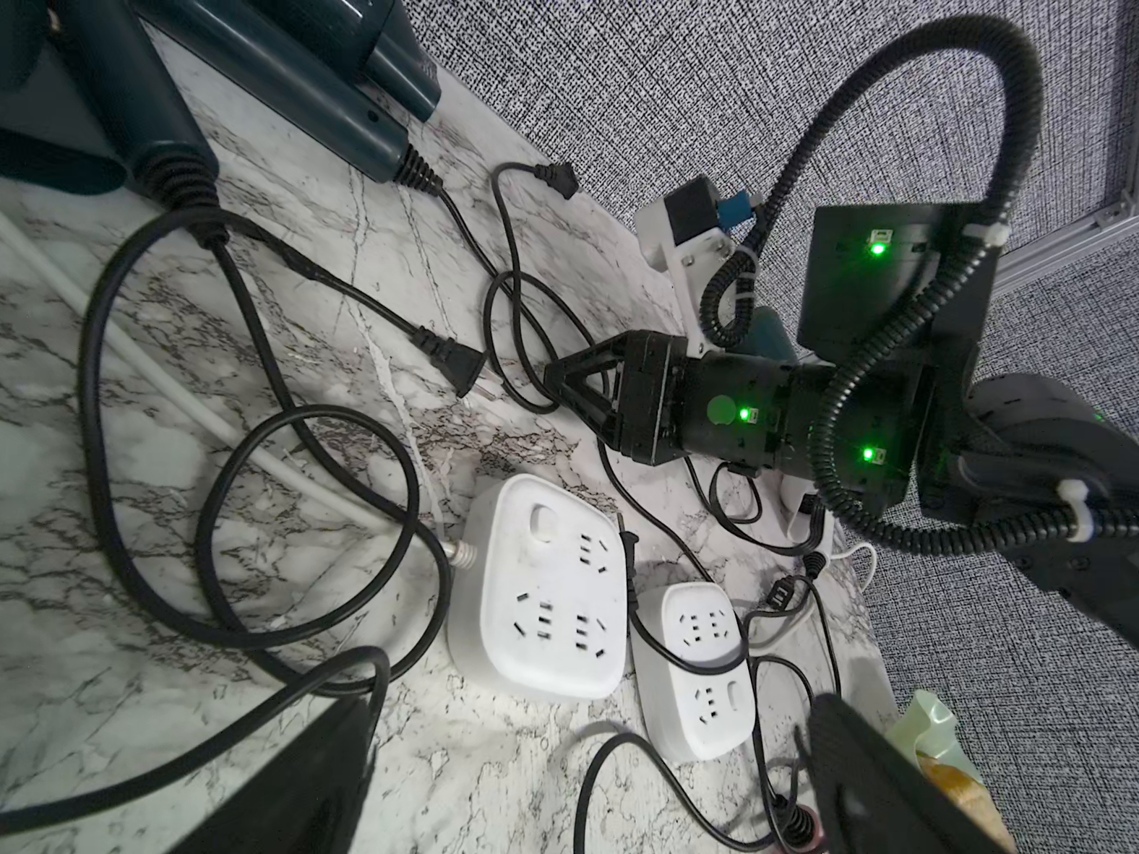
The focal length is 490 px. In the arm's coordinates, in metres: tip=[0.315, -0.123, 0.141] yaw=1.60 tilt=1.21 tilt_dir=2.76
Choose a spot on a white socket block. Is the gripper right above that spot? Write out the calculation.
White socket block: pixel (538, 603)
Going straight down, the gripper lands at: (314, 741)
Offset right in the image ~ 0.075 m
Offset up in the image ~ 0.053 m
Image right, in the arm's axes = (cos(yaw), sin(yaw)) = (cos(1.60), sin(1.60)) = (-0.029, 1.000)
Image up, in the arm's axes = (-sin(yaw), cos(yaw)) = (-1.000, -0.029)
Move = offset right * image right + offset up * image up = 0.075 * (-0.029, 1.000) + 0.053 * (-1.000, -0.029) = (-0.055, 0.073) m
Target = tip + move = (0.315, -0.123) + (-0.055, 0.073) = (0.260, -0.050) m
Length of the move = sqrt((-0.055)**2 + 0.073**2) = 0.091 m
Lined up (within 0.02 m)? 0.091 >= 0.02, so no
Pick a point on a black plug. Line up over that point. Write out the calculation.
Black plug: pixel (456, 359)
Going straight down, the gripper lands at: (314, 741)
Offset right in the image ~ 0.021 m
Offset up in the image ~ 0.167 m
Image right, in the arm's axes = (cos(yaw), sin(yaw)) = (cos(1.60), sin(1.60)) = (-0.029, 1.000)
Image up, in the arm's axes = (-sin(yaw), cos(yaw)) = (-1.000, -0.029)
Move = offset right * image right + offset up * image up = 0.021 * (-0.029, 1.000) + 0.167 * (-1.000, -0.029) = (-0.168, 0.016) m
Target = tip + move = (0.315, -0.123) + (-0.168, 0.016) = (0.147, -0.107) m
Length of the move = sqrt((-0.168)**2 + 0.016**2) = 0.169 m
Already lined up (within 0.02 m)? 0.169 >= 0.02, so no
